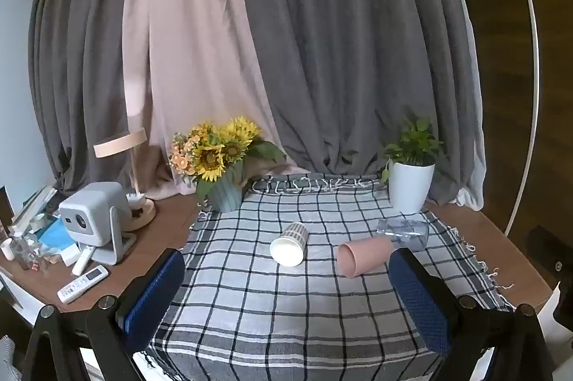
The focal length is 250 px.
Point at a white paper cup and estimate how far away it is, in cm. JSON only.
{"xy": [286, 248], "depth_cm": 50.4}
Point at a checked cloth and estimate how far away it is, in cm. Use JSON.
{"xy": [245, 319], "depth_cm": 38.6}
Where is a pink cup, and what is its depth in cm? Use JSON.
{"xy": [362, 256], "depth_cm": 44.5}
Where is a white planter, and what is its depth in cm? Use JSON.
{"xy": [409, 183], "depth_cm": 62.4}
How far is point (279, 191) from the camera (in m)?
0.84
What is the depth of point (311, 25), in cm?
61.4
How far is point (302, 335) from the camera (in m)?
0.35
